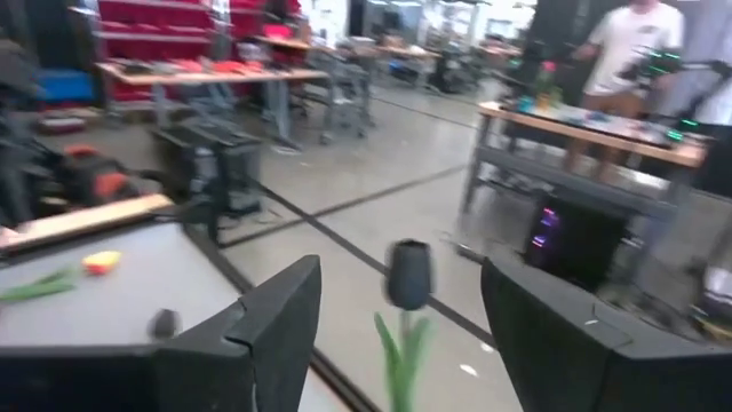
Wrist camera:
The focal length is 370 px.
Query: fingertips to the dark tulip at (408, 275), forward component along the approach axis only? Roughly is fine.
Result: ~11 cm
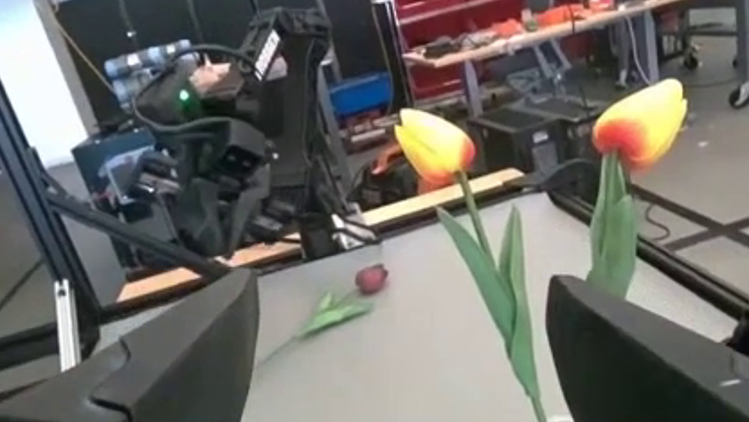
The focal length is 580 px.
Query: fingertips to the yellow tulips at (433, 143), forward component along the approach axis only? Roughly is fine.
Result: ~21 cm
